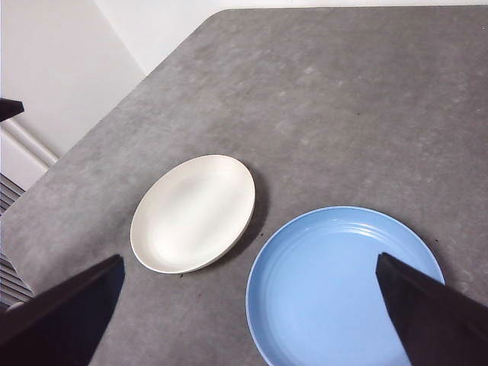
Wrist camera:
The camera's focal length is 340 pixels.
Tell me if the white plate would slide into a 0.27 m opening without touching the sides. Reply YES or NO. Answer: YES
What's the camera depth reading for the white plate? Use m. Just the number. Answer: 0.517
